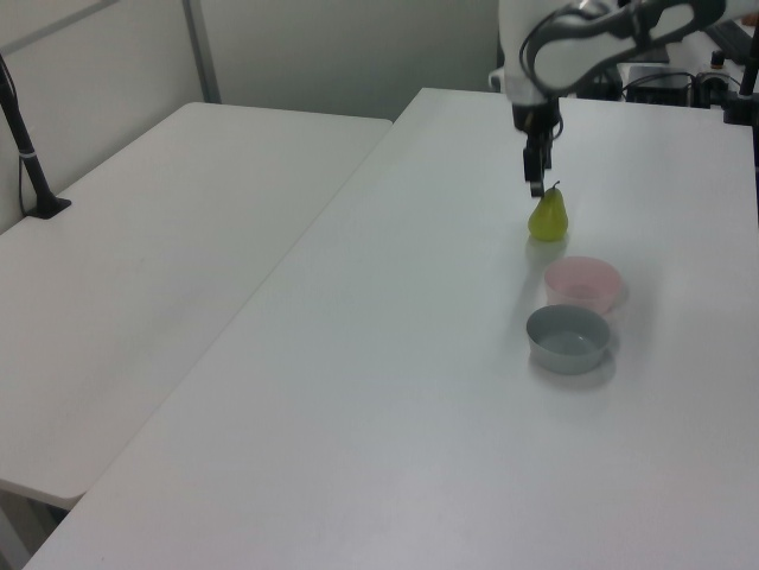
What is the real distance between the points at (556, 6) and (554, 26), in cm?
9.6
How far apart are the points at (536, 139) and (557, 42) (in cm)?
22.9
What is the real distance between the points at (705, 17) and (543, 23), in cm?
24.2
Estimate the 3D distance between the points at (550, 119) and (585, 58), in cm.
20.2
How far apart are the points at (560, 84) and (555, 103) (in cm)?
16.0
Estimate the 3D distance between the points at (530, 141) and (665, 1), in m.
0.331
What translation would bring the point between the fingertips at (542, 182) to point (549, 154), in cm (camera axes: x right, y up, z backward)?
1.5, 5.0, -1.0
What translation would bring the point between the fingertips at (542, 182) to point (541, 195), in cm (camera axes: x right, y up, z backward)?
-1.3, -2.9, 4.8
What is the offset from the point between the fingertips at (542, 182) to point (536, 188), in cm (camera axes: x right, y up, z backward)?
-2.2, -1.8, 5.5
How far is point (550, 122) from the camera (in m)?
1.160
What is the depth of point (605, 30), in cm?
93.0
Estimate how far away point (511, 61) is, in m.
1.106
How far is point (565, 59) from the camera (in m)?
0.965
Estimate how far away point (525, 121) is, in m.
1.160
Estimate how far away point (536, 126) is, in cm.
115.9
